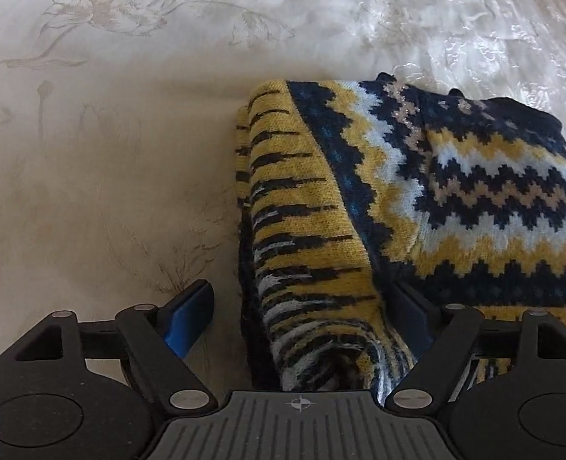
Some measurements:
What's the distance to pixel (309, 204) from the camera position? 13 cm
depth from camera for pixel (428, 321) 10 cm
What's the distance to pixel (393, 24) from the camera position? 27 cm
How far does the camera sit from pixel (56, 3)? 19 cm
